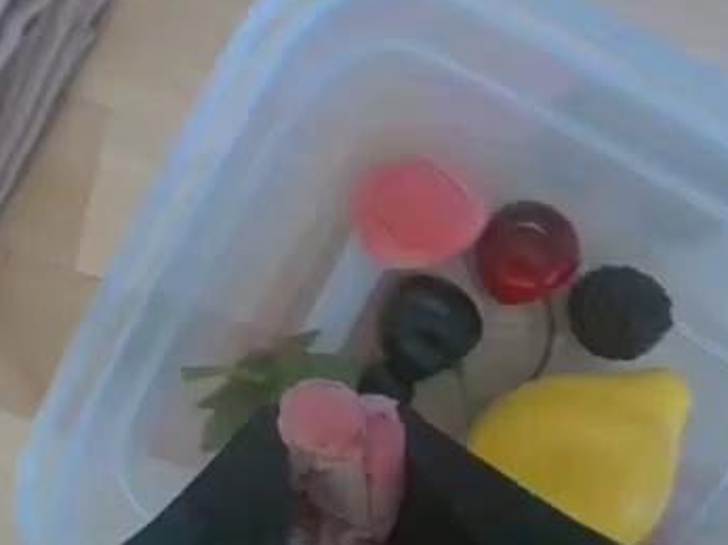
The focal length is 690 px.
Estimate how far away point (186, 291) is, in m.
0.185
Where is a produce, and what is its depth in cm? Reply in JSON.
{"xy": [579, 434], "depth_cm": 14.2}
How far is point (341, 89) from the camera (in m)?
0.172
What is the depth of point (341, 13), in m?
0.168
